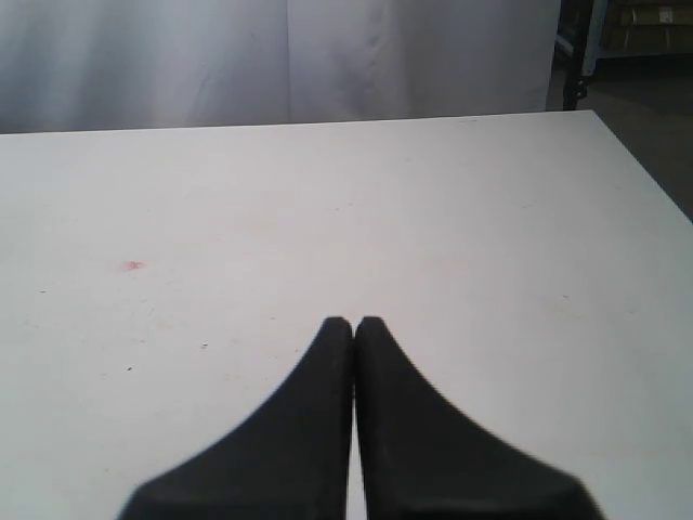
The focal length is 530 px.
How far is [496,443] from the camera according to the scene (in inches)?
2.66

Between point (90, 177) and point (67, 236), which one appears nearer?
point (67, 236)

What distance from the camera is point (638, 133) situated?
2.18m

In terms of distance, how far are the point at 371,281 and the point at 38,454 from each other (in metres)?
0.24

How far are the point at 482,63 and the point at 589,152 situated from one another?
0.996ft

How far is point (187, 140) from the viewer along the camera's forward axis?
655 millimetres

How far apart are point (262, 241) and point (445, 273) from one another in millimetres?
162

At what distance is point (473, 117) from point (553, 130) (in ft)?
0.31

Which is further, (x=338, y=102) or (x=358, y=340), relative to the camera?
(x=338, y=102)

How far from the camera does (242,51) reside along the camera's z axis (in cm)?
79.9

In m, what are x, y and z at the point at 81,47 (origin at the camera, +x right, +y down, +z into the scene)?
(-0.402, -0.291, 0.821)

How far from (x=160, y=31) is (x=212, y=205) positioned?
0.42m

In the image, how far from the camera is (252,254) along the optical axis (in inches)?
17.93

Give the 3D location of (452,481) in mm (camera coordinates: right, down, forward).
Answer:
(11, 25, 56)

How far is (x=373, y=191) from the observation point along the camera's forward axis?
53.2cm

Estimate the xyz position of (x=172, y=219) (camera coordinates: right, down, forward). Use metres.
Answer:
(-0.164, -0.018, 0.507)

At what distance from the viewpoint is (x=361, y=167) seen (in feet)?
1.88

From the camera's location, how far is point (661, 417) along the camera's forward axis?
0.30 metres

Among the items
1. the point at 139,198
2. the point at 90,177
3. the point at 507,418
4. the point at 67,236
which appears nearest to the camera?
the point at 507,418

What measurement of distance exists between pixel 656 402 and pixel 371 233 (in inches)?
9.59

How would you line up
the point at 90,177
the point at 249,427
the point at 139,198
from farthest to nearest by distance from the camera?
the point at 90,177 > the point at 139,198 > the point at 249,427

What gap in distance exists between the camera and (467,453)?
6.4 centimetres

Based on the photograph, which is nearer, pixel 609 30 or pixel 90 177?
pixel 90 177
